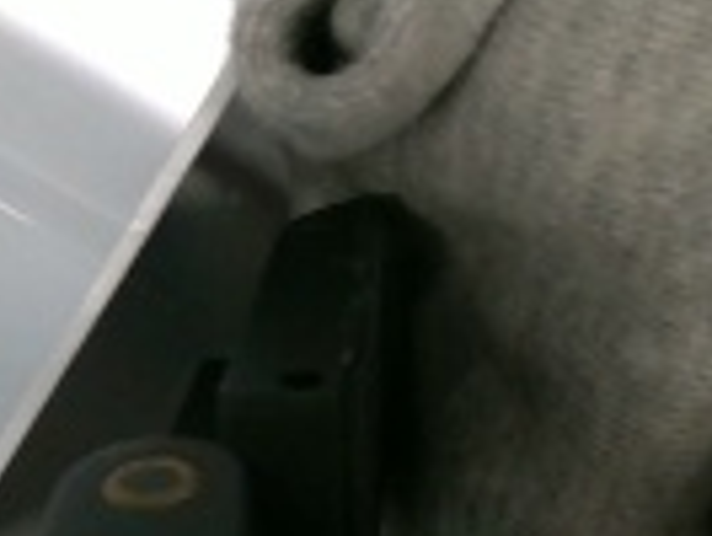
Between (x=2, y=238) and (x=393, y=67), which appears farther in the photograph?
(x=2, y=238)

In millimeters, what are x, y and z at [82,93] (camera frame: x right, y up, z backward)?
(-31, 20, -134)

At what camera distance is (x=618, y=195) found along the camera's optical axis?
7.6cm

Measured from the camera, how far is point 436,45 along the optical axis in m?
0.074

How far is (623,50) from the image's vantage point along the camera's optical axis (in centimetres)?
7.4

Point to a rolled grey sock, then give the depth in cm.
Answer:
[650,125], 7.3 cm

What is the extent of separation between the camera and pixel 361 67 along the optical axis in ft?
0.254

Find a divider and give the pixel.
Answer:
[115,297]

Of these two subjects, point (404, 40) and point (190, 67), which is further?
point (190, 67)

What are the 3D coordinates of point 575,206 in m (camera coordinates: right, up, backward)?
(0.015, 0.004, -0.078)

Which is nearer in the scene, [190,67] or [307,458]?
[307,458]

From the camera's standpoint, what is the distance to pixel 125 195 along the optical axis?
13.8 cm

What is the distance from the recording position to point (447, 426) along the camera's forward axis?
0.086m

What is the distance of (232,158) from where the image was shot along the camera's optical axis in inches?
5.14

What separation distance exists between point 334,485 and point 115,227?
0.251ft

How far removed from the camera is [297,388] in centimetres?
7.0
